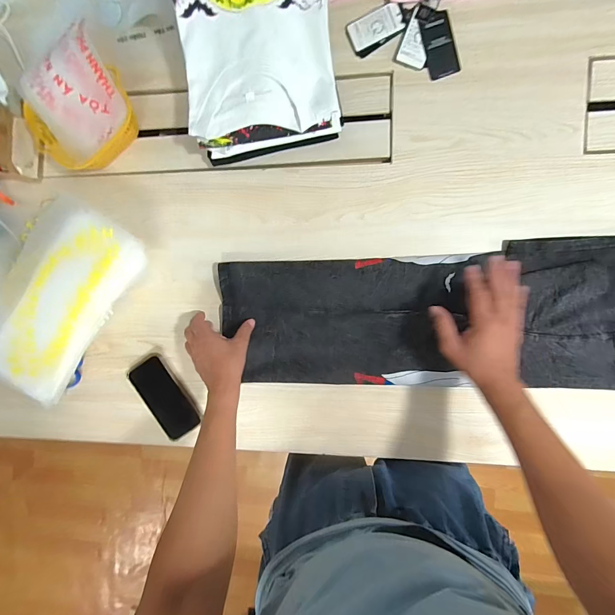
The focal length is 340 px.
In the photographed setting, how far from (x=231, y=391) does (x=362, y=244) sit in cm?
33.3

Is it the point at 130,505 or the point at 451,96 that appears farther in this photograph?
the point at 130,505

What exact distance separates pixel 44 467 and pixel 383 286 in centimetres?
183.2

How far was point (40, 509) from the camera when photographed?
61.79 inches

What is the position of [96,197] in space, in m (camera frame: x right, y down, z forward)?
(-0.386, -0.200, 0.613)

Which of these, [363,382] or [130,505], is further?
[130,505]

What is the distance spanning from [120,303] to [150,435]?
0.872ft

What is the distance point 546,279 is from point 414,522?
0.431m

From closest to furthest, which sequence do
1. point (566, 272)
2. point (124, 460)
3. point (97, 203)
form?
point (566, 272)
point (97, 203)
point (124, 460)

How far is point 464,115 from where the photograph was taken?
57.2cm

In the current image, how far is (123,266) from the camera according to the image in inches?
22.63

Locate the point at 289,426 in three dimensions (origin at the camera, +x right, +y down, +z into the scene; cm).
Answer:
(-3.4, 22.4, 62.6)

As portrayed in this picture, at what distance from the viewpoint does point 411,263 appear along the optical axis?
577 mm

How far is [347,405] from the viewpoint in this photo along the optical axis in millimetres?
617

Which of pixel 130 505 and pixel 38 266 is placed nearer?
pixel 38 266

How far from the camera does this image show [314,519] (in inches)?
19.43

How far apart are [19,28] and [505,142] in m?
0.888

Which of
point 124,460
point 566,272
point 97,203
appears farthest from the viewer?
point 124,460

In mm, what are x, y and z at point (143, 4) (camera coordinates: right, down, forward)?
(-294, -543, 613)

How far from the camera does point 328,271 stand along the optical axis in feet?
1.928

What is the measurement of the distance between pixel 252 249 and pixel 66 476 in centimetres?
162.4

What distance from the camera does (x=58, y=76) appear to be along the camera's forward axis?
56.4cm

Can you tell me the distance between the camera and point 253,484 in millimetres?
1345
